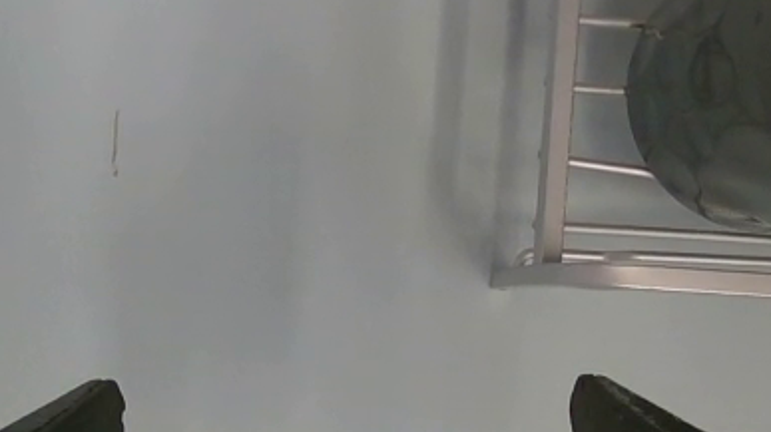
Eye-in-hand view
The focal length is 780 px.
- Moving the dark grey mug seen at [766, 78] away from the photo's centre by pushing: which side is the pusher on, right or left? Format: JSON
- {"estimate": "left"}
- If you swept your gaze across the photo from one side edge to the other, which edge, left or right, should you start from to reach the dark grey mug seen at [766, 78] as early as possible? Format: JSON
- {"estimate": "right"}
